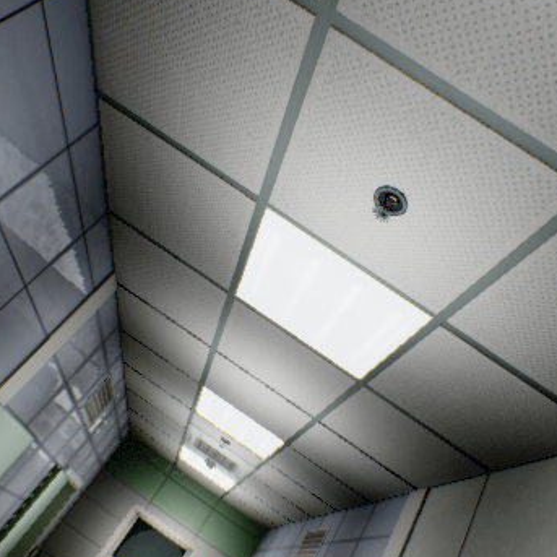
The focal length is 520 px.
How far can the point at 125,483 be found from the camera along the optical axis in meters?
9.04

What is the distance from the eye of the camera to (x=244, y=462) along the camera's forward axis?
6.28m

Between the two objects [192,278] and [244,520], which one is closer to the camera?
[192,278]

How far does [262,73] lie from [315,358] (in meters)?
1.93

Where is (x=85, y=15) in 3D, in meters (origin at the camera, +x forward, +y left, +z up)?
(2.25, 0.81, 1.11)

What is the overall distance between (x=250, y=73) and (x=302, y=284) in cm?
119

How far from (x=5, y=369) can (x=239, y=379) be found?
68.6 inches

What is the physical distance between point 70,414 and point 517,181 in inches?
203

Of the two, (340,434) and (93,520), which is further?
(93,520)

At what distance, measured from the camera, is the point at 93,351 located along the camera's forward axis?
4945mm

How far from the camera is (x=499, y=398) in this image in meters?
2.59

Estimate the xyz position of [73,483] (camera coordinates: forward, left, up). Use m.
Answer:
(7.62, 2.97, -3.00)

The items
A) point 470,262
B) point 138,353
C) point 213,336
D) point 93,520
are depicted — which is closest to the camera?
point 470,262

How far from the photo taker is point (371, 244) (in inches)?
90.3

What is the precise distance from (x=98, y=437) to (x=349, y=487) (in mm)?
4027

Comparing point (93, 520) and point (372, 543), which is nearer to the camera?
point (372, 543)

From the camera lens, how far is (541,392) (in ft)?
7.84

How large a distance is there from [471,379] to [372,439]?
141 cm

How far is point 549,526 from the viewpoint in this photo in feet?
7.90

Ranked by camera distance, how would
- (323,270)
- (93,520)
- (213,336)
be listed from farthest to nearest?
(93,520) → (213,336) → (323,270)

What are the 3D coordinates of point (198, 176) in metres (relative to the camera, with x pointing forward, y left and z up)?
(2.63, 0.39, 0.51)

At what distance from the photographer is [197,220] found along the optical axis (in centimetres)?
293

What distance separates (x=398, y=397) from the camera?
314 centimetres
